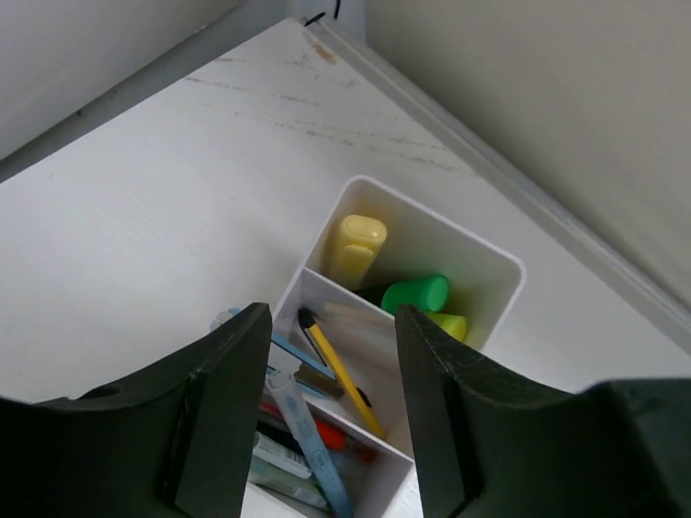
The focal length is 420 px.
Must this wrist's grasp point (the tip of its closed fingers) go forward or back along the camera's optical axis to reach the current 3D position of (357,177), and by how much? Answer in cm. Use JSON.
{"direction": "forward", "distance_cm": 5.2}

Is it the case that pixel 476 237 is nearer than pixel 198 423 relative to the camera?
No

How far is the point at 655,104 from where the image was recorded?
284mm

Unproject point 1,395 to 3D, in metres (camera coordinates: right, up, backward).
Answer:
(-0.221, -0.083, -0.266)

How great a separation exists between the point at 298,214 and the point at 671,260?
313mm

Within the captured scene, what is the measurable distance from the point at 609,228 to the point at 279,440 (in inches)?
13.35

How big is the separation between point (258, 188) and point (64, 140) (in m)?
0.217

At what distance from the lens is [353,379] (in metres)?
0.289

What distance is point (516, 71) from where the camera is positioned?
0.354 metres

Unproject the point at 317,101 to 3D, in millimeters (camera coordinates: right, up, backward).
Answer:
(-28, 149, -385)

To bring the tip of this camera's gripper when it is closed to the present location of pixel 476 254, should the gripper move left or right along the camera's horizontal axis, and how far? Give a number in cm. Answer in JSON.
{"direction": "right", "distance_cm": 6.9}

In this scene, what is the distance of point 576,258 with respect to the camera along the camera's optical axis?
1.183 feet

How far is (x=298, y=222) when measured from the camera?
1.109 ft

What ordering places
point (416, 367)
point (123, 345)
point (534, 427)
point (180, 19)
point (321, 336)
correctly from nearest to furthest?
1. point (534, 427)
2. point (416, 367)
3. point (321, 336)
4. point (123, 345)
5. point (180, 19)

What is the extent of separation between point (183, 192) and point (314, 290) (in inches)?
6.97

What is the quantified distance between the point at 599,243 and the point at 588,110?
12.4cm

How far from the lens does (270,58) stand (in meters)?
0.396

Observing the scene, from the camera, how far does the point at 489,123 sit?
413 mm

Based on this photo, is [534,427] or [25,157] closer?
[534,427]

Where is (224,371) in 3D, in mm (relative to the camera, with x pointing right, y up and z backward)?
(-29, -24, -96)

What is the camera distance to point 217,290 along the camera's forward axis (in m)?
0.309

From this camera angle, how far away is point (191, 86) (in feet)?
1.223

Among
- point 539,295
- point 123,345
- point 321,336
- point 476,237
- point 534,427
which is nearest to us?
point 534,427

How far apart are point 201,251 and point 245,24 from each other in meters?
0.335

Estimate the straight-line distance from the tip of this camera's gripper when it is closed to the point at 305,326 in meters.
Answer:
0.108

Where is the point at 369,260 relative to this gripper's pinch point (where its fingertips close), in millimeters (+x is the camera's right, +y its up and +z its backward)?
(17, 19, -72)

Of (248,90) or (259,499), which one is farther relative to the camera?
(248,90)
